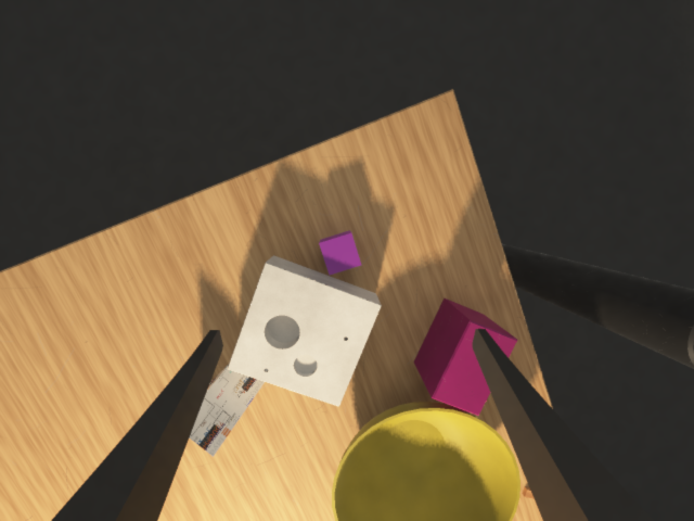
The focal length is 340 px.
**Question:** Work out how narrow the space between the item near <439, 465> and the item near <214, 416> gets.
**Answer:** 11 cm

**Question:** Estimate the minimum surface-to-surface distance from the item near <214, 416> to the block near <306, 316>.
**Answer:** 1 cm

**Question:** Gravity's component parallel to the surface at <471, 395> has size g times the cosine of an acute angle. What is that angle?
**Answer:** 90°

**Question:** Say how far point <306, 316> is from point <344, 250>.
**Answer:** 7 cm

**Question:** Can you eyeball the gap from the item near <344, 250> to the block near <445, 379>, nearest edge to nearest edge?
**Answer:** 10 cm

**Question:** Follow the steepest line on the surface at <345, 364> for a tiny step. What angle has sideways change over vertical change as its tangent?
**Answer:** 90°

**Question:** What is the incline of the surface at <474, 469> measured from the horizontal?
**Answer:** 48°

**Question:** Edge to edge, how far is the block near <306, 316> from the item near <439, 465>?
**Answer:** 3 cm

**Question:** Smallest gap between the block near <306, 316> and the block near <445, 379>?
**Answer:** 7 cm

